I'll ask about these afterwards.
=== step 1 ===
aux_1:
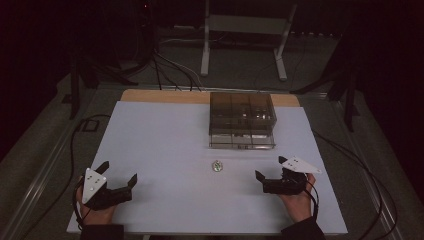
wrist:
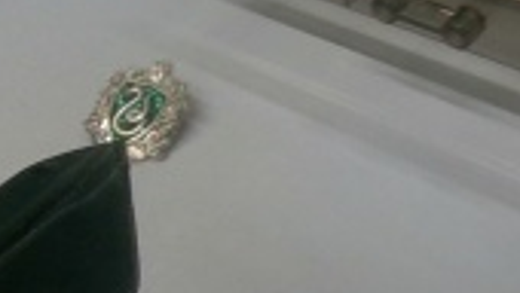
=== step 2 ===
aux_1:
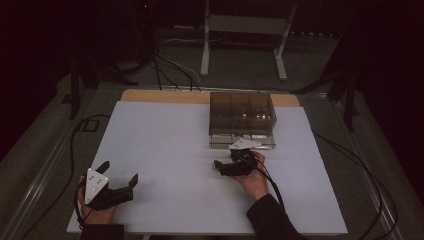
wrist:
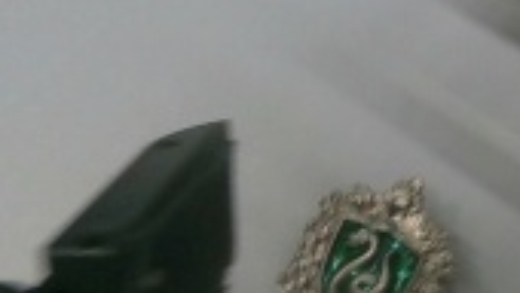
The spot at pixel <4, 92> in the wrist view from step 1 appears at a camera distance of 28 centimetres.
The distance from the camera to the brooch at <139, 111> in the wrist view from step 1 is 24 centimetres.
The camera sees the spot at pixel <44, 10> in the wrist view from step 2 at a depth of 21 centimetres.
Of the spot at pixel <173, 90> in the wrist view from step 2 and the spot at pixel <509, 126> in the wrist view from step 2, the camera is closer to the spot at pixel <509, 126> in the wrist view from step 2.
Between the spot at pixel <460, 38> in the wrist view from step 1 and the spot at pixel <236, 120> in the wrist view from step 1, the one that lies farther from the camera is the spot at pixel <236, 120> in the wrist view from step 1.
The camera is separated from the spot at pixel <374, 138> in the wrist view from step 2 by 16 centimetres.
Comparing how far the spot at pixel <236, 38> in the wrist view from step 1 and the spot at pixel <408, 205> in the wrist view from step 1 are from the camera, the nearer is the spot at pixel <408, 205> in the wrist view from step 1.
